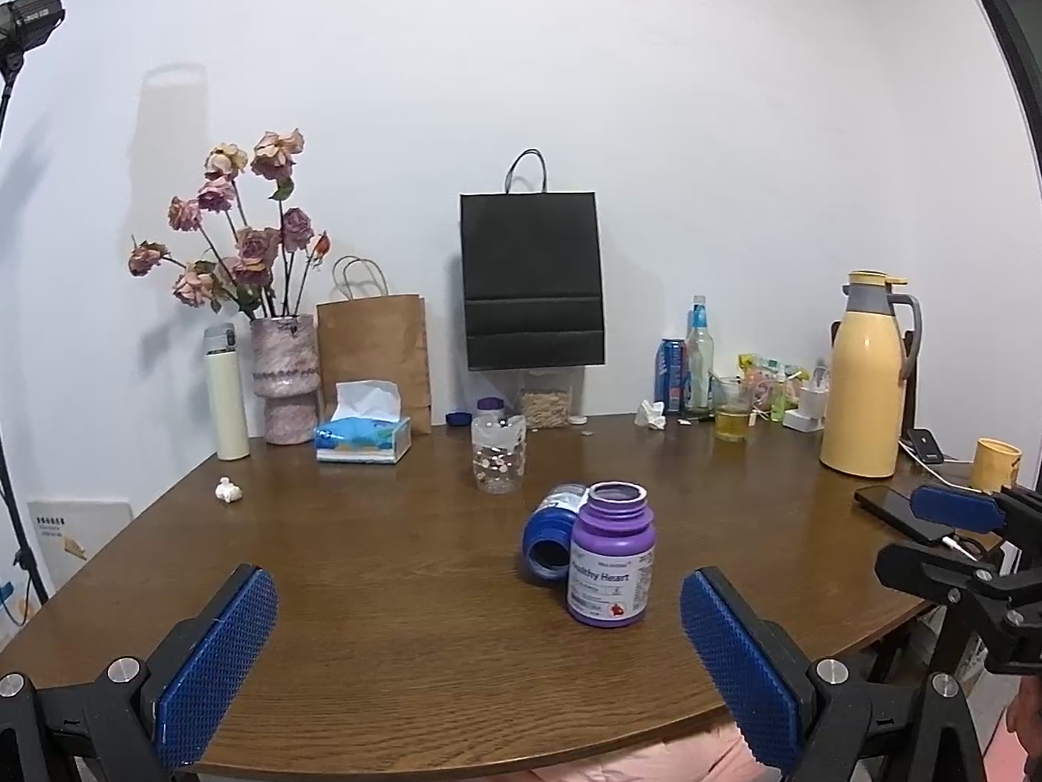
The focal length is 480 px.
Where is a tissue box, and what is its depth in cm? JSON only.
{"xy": [364, 437], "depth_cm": 71.2}
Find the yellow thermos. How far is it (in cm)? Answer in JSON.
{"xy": [866, 394], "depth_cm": 52.8}
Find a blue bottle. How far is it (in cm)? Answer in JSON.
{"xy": [552, 534], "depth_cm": 36.8}
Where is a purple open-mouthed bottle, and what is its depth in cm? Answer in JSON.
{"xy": [611, 557], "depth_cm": 30.8}
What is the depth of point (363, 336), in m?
0.871
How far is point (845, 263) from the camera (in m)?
1.005
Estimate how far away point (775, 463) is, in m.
0.645
